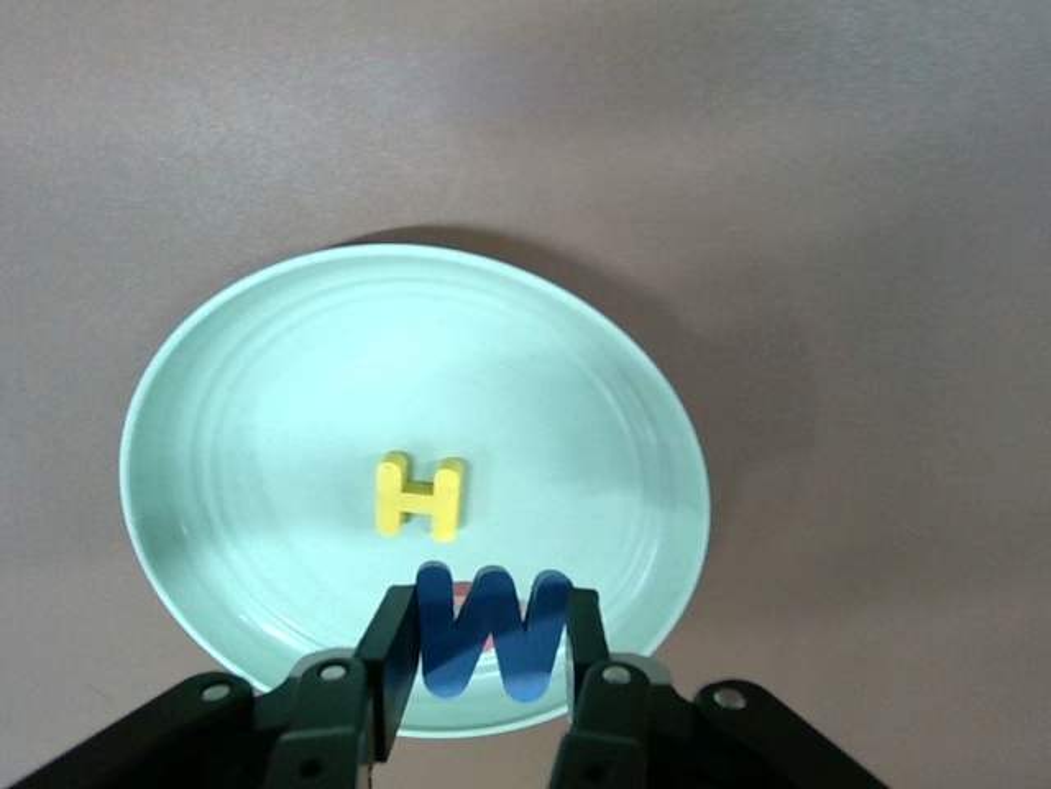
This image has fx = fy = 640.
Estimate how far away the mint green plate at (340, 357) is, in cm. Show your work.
Actual size ≈ 18.9 cm
Opposite edges: (120, 484), (693, 432)
Size in the image = √((693 − 120)² + (484 − 432)²) = 575 px
Depth = focal length × actual size ÷ size in the image = 640 × 18.9 ÷ 575 = 21.0 cm
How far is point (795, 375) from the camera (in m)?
0.22
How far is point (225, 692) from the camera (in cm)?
11.2
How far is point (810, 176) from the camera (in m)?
0.20
